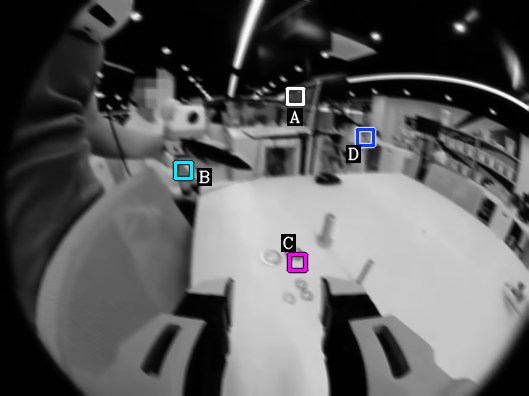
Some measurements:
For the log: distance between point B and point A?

0.891 m

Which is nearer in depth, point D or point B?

Point B

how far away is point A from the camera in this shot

0.865 m

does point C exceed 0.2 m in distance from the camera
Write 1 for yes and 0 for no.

1

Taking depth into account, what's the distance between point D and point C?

2.112 m

